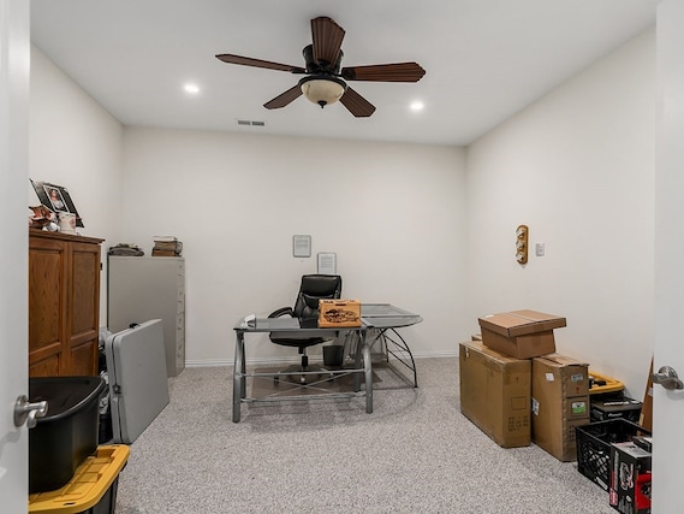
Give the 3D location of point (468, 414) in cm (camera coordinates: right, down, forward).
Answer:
(103, 128, 299)

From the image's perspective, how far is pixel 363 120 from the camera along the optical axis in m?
4.25

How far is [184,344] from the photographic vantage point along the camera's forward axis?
4.61 meters

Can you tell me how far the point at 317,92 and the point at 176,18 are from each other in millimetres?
1042

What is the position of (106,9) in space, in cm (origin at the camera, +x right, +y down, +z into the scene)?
(-149, -157, 244)

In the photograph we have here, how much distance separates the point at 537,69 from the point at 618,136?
87 cm

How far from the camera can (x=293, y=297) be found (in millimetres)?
4794

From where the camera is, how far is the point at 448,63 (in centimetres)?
301

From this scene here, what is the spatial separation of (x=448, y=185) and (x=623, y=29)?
2724mm

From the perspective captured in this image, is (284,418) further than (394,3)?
Yes

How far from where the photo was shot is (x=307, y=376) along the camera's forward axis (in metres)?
4.12

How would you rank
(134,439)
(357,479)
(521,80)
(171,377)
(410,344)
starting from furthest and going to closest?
(410,344)
(171,377)
(521,80)
(134,439)
(357,479)

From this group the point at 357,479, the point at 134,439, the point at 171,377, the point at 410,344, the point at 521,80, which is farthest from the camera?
the point at 410,344

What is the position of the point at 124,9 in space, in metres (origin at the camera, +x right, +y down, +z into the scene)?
(-1.38, -1.58, 2.44)

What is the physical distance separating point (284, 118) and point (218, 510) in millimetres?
3653

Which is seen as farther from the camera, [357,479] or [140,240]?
[140,240]

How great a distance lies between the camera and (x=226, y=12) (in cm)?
247

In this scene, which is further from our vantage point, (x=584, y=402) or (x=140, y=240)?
(x=140, y=240)

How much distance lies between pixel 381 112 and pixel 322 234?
5.47ft

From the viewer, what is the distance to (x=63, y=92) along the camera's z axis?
3302 mm

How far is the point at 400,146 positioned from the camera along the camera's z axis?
5.00 metres

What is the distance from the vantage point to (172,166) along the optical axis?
4.60m

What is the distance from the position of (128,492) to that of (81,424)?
0.91 m
